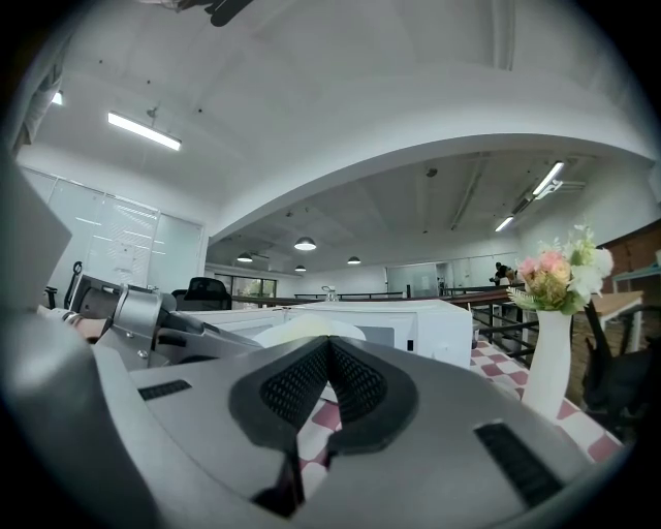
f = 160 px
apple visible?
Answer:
nope
Which one is more distant from the lens: point (229, 184) or point (416, 284)? Use a full sentence.
Answer:
Between point (229, 184) and point (416, 284), the greater distance from the camera belongs to point (416, 284).
Give a pixel on a white microwave, and its distance along the optical axis in feet.
Answer:
(419, 329), 0.8 feet
distance camera point (245, 185)
Use a full sentence.
Answer:
The distance between the lens and point (245, 185) is 7.7 feet.
